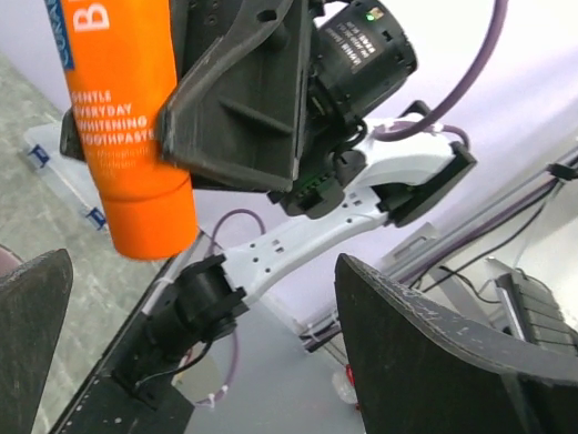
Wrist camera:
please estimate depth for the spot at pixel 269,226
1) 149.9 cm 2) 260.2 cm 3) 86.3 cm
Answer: 3) 86.3 cm
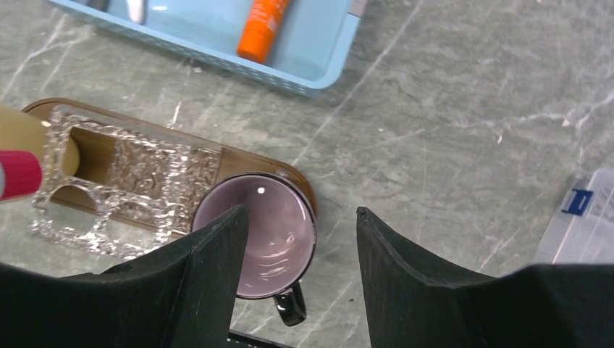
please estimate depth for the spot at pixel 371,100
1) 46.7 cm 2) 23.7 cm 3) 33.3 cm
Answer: 3) 33.3 cm
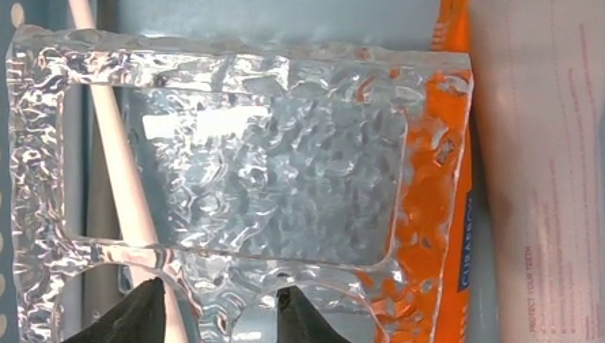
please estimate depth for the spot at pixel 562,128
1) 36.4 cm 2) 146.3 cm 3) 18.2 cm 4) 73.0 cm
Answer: 3) 18.2 cm
